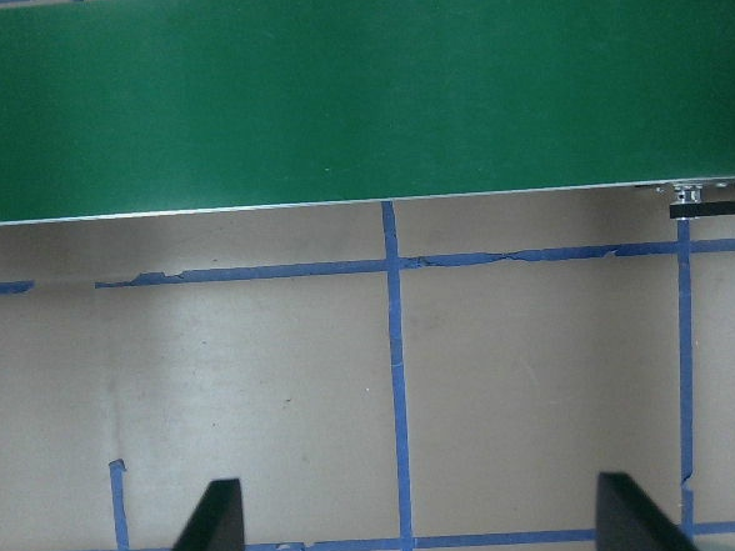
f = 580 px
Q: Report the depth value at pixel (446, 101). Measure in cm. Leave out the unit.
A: 40.7
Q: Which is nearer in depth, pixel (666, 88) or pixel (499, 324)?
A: pixel (666, 88)
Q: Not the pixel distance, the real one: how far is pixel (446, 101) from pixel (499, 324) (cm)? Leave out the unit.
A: 19.0
